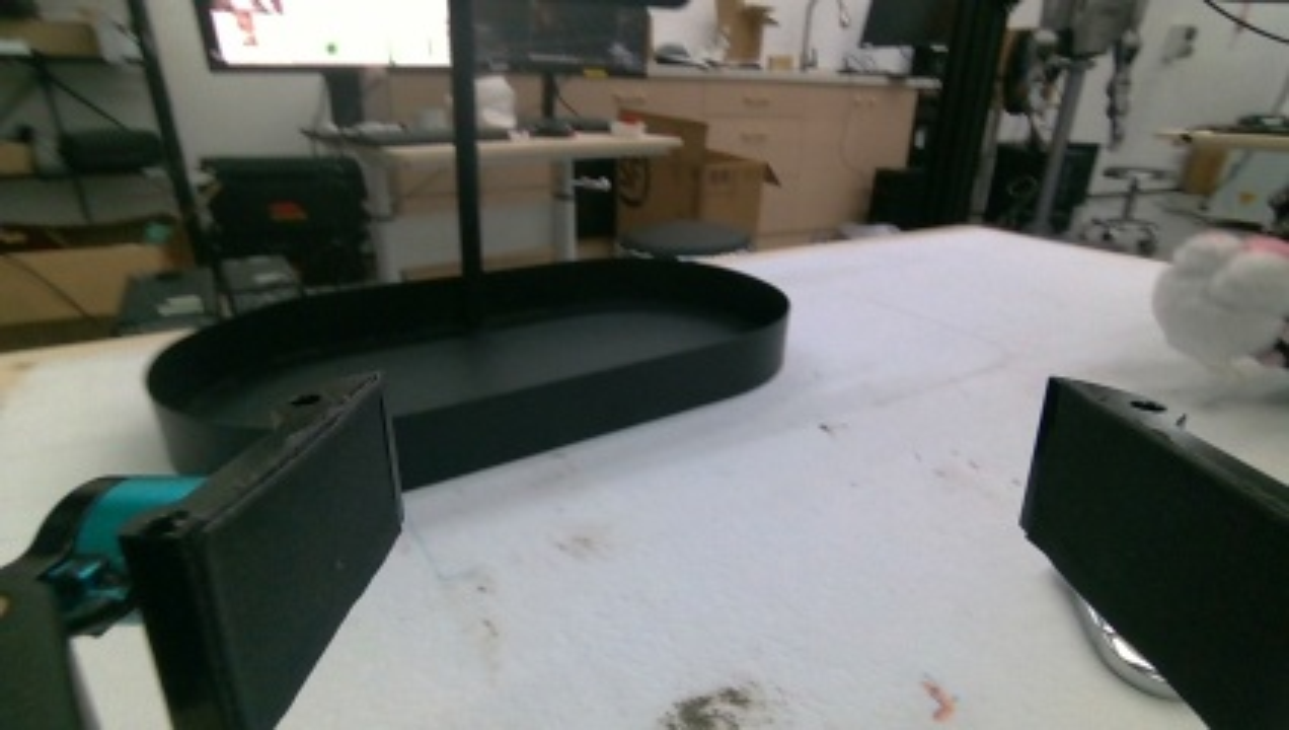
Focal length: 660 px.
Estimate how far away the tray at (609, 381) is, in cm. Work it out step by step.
Actual size ≈ 25.3 cm
Edge pixels: (160, 417), (784, 337)
Size in the image = √((784 − 160)² + (417 − 337)²) = 629 px
Depth = focal length × actual size ÷ size in the image = 660 × 25.3 ÷ 629 = 26.5 cm
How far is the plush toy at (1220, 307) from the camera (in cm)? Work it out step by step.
Actual size ≈ 6.3 cm
Edge pixels: (1220, 232), (1220, 366)
Size in the image = 366 − 232 = 134 px
Depth = focal length × actual size ÷ size in the image = 660 × 6.3 ÷ 134 = 31.0 cm
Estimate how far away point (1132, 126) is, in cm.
393.5
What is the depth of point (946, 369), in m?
0.346
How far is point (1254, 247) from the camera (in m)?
0.289
